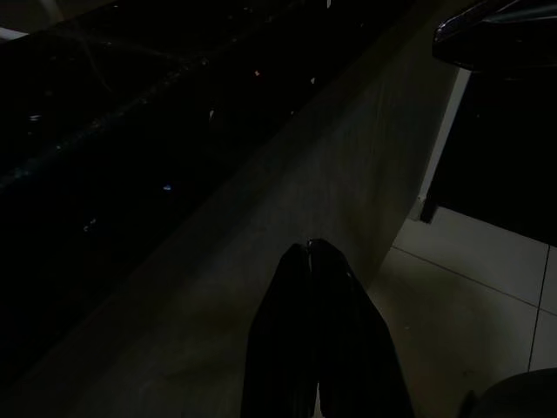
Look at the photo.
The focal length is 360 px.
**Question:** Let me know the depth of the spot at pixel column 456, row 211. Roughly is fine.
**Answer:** ~44 inches

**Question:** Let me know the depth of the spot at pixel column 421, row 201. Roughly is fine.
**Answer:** ~43 inches

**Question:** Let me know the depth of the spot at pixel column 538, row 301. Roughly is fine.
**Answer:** ~35 inches

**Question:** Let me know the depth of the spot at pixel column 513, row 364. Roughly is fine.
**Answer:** ~32 inches

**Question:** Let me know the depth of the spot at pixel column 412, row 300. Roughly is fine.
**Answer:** ~36 inches

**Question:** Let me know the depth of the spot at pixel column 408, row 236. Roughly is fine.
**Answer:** ~42 inches

